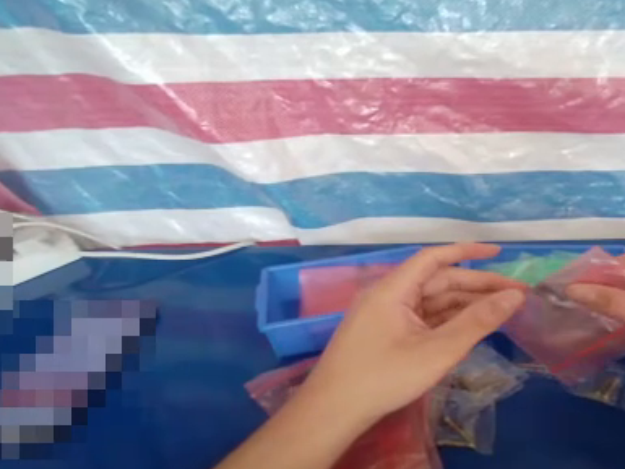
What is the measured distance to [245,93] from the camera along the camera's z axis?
531mm

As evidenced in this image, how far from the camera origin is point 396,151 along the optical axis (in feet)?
1.794

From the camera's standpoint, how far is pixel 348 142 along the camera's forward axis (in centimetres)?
55.9

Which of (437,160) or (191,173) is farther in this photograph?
(191,173)

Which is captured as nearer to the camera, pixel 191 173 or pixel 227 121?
pixel 227 121

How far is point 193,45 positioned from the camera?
507 millimetres

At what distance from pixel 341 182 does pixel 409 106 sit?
13.4cm

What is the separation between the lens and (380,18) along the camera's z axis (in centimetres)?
46.4

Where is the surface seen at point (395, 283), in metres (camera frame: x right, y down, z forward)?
(0.049, 0.038, 0.306)

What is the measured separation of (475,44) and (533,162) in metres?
0.169

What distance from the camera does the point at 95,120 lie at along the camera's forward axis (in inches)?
24.36

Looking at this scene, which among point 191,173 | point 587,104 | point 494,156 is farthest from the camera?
point 191,173

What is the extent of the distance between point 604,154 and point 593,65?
0.406 ft

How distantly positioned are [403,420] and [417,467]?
0.119ft

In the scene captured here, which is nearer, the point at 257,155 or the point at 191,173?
the point at 257,155

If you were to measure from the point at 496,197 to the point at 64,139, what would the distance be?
1.560 ft

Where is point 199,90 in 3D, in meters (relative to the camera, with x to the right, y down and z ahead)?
(-0.097, -0.172, 0.511)

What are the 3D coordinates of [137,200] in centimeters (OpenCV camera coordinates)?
(-19.6, -5.3, 68.5)

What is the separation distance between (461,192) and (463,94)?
13.5cm

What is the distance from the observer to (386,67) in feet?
1.634

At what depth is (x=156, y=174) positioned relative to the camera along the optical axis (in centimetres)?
65.0

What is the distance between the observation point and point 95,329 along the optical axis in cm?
49.9

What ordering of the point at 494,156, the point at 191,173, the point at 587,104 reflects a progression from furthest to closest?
1. the point at 191,173
2. the point at 494,156
3. the point at 587,104
